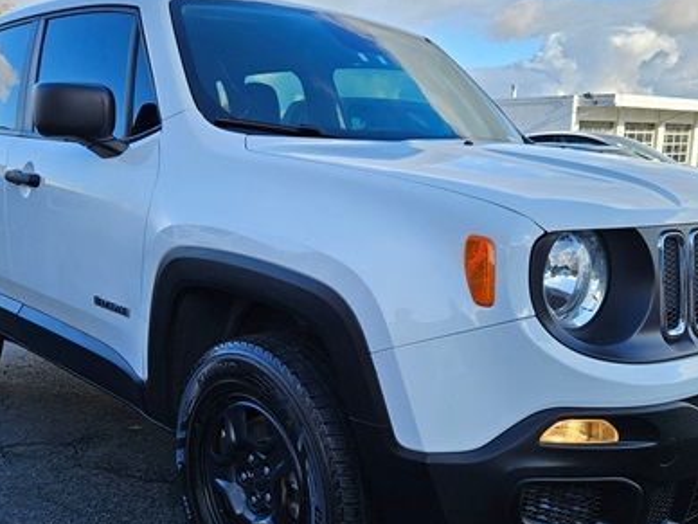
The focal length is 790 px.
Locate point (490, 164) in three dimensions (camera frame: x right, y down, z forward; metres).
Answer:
(0.41, -0.28, 2.27)

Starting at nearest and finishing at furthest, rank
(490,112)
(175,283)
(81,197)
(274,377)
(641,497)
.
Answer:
1. (641,497)
2. (274,377)
3. (175,283)
4. (81,197)
5. (490,112)

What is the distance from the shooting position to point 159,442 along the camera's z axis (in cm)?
378

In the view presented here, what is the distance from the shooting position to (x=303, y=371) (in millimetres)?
2094

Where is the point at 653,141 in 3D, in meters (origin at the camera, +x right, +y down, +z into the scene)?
(14.43, -5.68, 37.14)

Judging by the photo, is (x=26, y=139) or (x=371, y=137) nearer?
(x=371, y=137)

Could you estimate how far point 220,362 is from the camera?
2.30m

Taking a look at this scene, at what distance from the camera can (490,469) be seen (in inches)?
69.0

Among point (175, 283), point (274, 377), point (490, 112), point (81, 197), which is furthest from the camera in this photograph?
point (490, 112)

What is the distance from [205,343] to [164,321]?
152 millimetres

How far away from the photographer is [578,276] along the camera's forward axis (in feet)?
6.11

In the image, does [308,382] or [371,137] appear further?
[371,137]

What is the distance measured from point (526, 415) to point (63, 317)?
218 cm

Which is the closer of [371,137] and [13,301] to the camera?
[371,137]

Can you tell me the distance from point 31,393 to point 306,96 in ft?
8.70

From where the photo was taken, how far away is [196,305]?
2.59 meters

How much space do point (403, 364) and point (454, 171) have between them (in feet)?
1.85

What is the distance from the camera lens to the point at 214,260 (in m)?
2.33

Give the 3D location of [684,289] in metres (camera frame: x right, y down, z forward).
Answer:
(0.85, 0.07, 1.97)

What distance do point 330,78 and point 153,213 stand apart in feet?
2.94

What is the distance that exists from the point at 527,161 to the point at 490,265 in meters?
0.73

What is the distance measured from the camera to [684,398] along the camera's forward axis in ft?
5.91

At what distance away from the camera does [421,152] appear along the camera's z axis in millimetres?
2474
